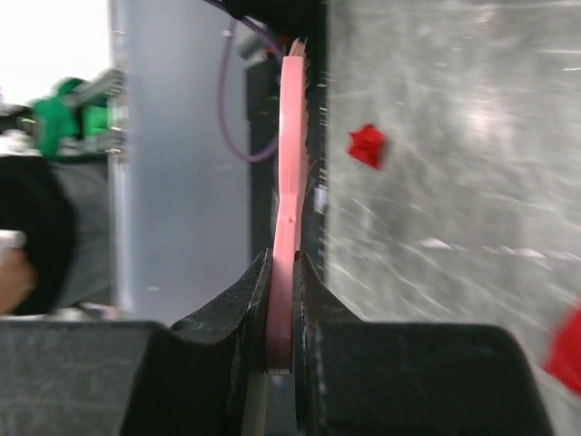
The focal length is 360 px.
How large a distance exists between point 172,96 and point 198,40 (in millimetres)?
103

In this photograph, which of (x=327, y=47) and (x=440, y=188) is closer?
(x=440, y=188)

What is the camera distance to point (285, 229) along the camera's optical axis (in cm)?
14.9

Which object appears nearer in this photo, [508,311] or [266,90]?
[508,311]

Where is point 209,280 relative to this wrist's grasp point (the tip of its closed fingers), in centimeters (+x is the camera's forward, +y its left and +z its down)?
(37.0, 12.3, 7.5)

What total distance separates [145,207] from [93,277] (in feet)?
1.229

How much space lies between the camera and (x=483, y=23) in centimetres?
26.8

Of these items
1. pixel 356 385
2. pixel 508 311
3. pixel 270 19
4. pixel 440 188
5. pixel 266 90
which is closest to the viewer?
pixel 356 385

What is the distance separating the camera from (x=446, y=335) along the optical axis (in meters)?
0.032

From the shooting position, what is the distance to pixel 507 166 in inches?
10.26

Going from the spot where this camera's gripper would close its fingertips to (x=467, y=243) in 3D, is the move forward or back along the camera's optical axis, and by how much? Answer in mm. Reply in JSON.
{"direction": "forward", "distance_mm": 132}

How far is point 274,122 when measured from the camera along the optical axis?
418 millimetres

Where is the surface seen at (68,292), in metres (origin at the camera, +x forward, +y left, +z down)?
(0.870, 0.563, 0.187)

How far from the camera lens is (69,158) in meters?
0.862

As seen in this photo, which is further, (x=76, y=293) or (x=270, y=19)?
(x=76, y=293)

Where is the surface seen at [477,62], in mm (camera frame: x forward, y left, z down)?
(273, -139, -119)

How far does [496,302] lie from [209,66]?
45.7 centimetres

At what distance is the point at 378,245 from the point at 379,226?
18 millimetres

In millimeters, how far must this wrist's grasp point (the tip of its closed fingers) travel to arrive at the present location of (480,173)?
199

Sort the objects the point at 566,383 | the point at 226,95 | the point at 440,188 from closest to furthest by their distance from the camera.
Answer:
the point at 566,383 → the point at 440,188 → the point at 226,95

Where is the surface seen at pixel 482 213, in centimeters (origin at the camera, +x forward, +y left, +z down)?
(27.3, -14.3, -0.2)

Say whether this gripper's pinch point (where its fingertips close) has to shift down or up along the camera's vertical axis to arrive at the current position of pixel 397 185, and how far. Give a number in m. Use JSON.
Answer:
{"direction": "up", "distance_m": 0.046}

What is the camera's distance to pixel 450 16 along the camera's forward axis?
0.285 m

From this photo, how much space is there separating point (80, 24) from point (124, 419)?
111.7 centimetres

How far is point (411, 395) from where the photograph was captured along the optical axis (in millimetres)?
29

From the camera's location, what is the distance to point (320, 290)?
0.098m

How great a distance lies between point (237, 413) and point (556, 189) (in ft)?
0.867
